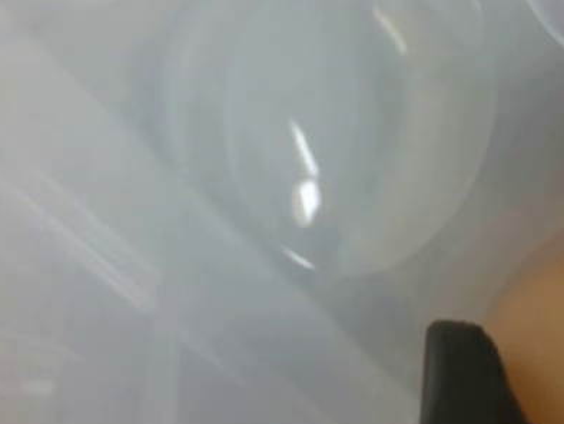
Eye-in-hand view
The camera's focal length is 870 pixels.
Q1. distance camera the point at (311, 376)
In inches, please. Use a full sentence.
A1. Relative to the camera, the point at (311, 376) sits at a depth of 6.3 inches.

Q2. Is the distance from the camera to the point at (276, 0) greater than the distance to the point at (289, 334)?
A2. No.

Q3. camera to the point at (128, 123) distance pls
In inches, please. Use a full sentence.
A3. The camera sees the point at (128, 123) at a depth of 5.5 inches.

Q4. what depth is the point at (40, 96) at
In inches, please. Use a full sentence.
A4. From the viewpoint of this photo, the point at (40, 96) is 5.5 inches away.

